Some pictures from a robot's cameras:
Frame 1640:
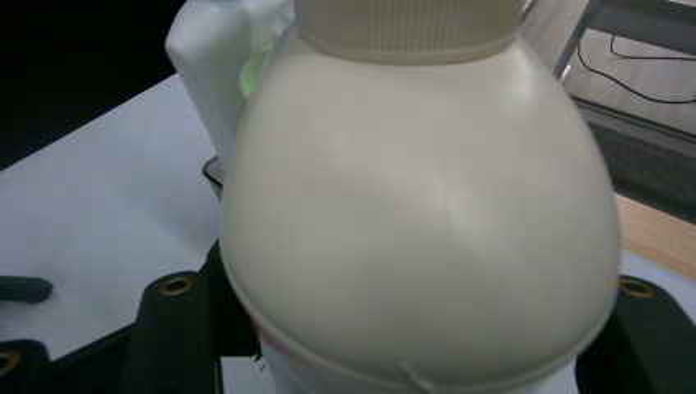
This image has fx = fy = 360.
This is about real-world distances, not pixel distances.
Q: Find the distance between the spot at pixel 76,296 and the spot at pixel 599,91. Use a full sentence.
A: Taking depth into account, the spot at pixel 76,296 and the spot at pixel 599,91 are 182 cm apart.
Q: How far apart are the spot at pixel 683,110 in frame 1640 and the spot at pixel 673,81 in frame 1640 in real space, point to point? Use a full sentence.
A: From the spot at pixel 683,110 in frame 1640 to the spot at pixel 673,81 in frame 1640 it is 20 cm.
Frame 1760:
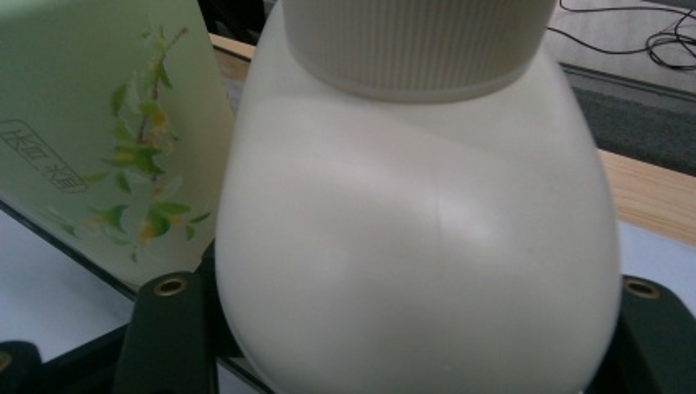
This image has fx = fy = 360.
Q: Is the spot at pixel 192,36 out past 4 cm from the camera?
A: yes
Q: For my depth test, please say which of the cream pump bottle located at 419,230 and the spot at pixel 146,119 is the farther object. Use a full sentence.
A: Between the cream pump bottle located at 419,230 and the spot at pixel 146,119, the object deeper in the scene is the spot at pixel 146,119.
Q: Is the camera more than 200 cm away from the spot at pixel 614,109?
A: no
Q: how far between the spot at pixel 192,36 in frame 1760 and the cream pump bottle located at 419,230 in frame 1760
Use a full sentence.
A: The direct distance between the spot at pixel 192,36 in frame 1760 and the cream pump bottle located at 419,230 in frame 1760 works out to 8 cm.
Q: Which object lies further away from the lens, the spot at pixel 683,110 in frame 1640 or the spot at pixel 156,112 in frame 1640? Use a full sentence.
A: Checking the spot at pixel 683,110 in frame 1640 against the spot at pixel 156,112 in frame 1640, the farther from the camera turns out to be the spot at pixel 683,110 in frame 1640.
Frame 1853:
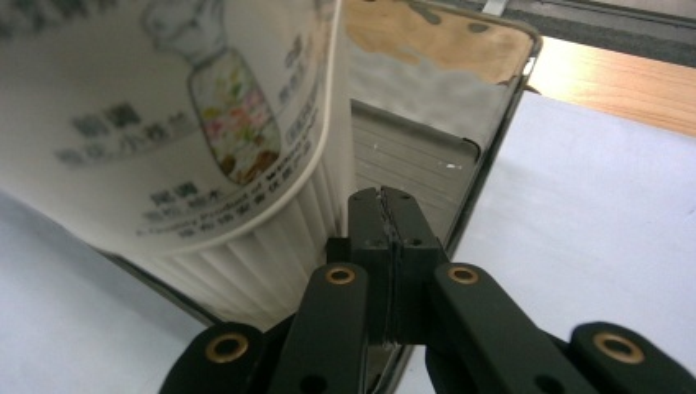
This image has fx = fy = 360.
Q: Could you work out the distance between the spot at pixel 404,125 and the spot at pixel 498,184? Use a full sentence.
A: The actual distance between the spot at pixel 404,125 and the spot at pixel 498,184 is close to 6 cm.
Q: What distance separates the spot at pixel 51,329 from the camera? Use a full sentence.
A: The spot at pixel 51,329 has a depth from the camera of 17 cm.
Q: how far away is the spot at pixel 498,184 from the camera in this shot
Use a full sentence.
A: From the viewpoint of this photo, the spot at pixel 498,184 is 19 cm away.
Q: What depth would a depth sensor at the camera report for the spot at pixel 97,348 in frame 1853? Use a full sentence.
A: From where the picture was taken, the spot at pixel 97,348 in frame 1853 is about 16 cm away.
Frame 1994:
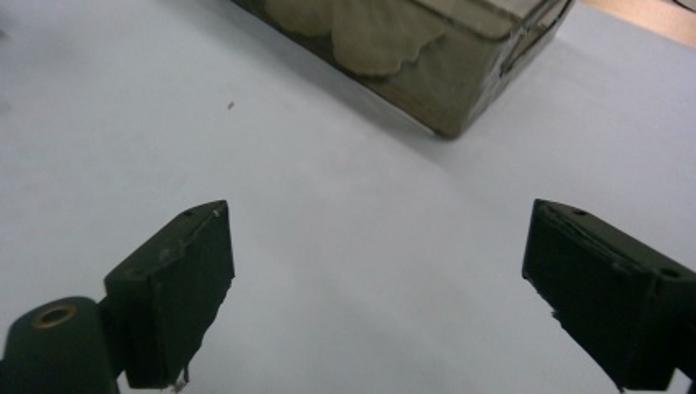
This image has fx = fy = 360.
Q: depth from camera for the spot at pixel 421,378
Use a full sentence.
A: The spot at pixel 421,378 lies at roughly 16 cm from the camera.
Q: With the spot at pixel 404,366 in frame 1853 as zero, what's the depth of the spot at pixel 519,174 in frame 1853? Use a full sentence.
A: From the camera, the spot at pixel 519,174 in frame 1853 is more distant than the spot at pixel 404,366 in frame 1853 by 4 cm.
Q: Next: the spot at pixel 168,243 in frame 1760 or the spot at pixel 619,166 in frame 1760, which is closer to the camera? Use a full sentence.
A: Weighing the spot at pixel 168,243 in frame 1760 against the spot at pixel 619,166 in frame 1760 for camera distance, the nearer is the spot at pixel 168,243 in frame 1760.
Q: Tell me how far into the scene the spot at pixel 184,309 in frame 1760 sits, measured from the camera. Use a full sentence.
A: Along the camera's viewing axis, the spot at pixel 184,309 in frame 1760 is 7 cm out.
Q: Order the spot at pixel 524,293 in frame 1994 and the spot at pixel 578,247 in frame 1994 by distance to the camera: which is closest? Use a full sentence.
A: The spot at pixel 524,293 in frame 1994 and the spot at pixel 578,247 in frame 1994 differ in depth, and the closer of them is the spot at pixel 578,247 in frame 1994.
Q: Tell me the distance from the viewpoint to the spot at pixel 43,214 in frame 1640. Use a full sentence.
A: Seen from the camera, the spot at pixel 43,214 in frame 1640 lies at a depth of 36 cm.
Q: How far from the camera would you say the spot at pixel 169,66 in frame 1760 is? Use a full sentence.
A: From the lens, the spot at pixel 169,66 in frame 1760 is about 9 cm away.
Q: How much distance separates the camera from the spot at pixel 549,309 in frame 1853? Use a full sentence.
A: Measured from the camera, the spot at pixel 549,309 in frame 1853 is 16 cm away.
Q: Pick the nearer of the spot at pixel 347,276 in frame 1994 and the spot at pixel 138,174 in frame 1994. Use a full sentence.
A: The spot at pixel 347,276 in frame 1994 and the spot at pixel 138,174 in frame 1994 differ in depth, and the closer of them is the spot at pixel 347,276 in frame 1994.
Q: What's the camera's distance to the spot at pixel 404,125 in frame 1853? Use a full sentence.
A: The z-distance from the camera to the spot at pixel 404,125 in frame 1853 is 22 cm.
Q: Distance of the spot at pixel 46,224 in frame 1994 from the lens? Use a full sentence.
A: The range from the camera to the spot at pixel 46,224 in frame 1994 is 20 cm.
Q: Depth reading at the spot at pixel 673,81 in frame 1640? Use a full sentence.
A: From the lens, the spot at pixel 673,81 in frame 1640 is about 151 cm away.
